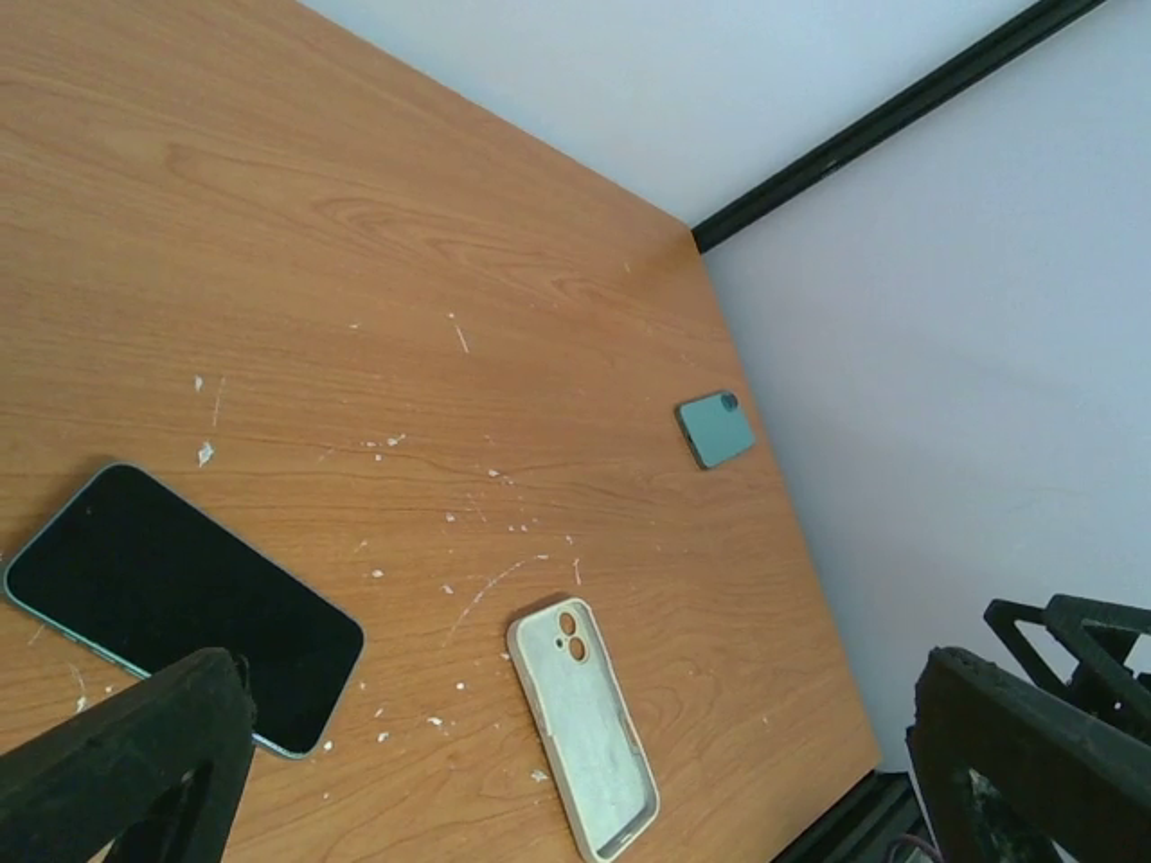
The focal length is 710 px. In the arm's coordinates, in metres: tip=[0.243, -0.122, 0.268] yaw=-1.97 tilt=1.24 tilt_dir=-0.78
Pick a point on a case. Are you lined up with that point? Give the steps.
Case: pixel (597, 759)
Where the gripper would land, going straight down: (26, 846)
Error right in the picture ~ 0.292 m
Error up in the picture ~ 0.073 m
Picture right, in the arm's axes = (cos(yaw), sin(yaw)) = (cos(-1.97), sin(-1.97)) = (-0.389, -0.921)
Picture up, in the arm's axes = (-sin(yaw), cos(yaw)) = (0.921, -0.389)
Move = error right * picture right + error up * picture up = 0.292 * (-0.389, -0.921) + 0.073 * (0.921, -0.389) = (-0.046, -0.297) m
Target = tip + move = (0.243, -0.122) + (-0.046, -0.297) = (0.197, -0.419) m
Length of the move = sqrt((-0.046)**2 + (-0.297)**2) = 0.301 m
Lined up (within 0.02 m)? 0.301 >= 0.02, so no
